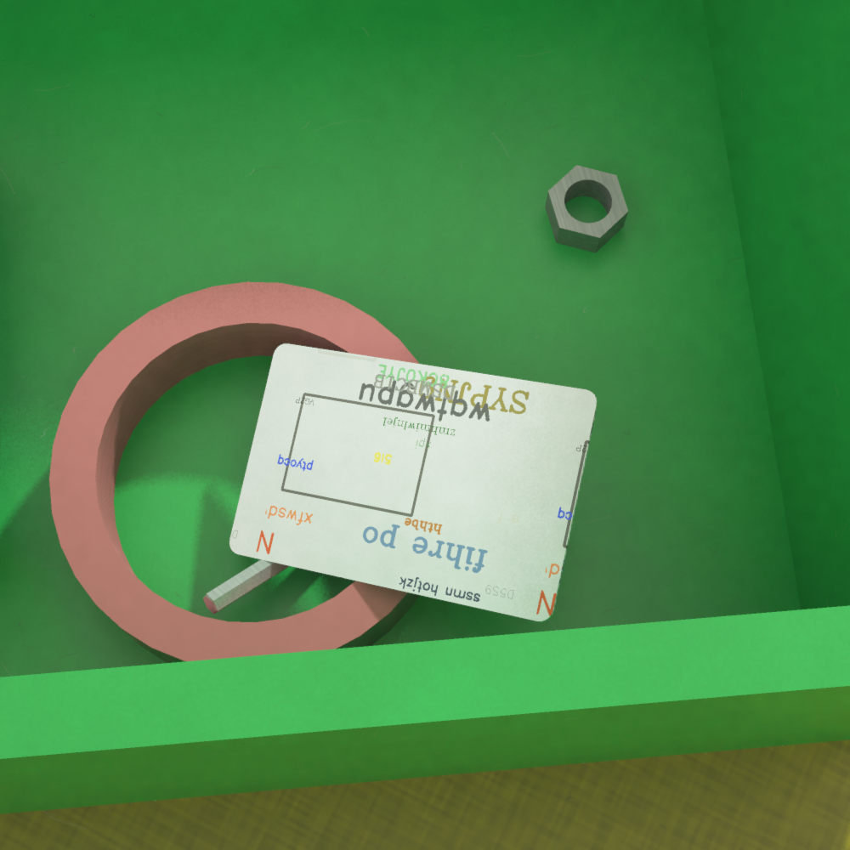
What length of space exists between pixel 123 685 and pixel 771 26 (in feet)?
0.74

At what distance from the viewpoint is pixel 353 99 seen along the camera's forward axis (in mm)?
427

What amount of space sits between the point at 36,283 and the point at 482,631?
5.99 inches

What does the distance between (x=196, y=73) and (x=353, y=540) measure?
0.15 m

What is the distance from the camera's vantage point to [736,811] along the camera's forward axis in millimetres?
373

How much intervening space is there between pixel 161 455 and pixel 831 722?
0.590 ft

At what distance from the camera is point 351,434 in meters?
0.37

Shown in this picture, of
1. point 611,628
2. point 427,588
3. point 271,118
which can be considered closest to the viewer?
point 611,628

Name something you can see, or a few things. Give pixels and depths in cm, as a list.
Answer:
- card (416, 478): 36.0 cm

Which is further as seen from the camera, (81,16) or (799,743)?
(81,16)

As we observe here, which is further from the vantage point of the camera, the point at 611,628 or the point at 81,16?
the point at 81,16

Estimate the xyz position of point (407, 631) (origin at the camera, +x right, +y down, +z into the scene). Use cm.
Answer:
(-0.4, 5.2, 38.2)

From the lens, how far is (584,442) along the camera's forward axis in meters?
0.34

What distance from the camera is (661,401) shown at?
0.40 metres

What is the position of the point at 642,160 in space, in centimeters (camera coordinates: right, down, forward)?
(6.1, -7.4, 42.2)

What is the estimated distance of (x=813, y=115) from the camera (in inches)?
13.47

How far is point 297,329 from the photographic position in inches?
15.02

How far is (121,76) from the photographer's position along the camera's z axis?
1.407 ft
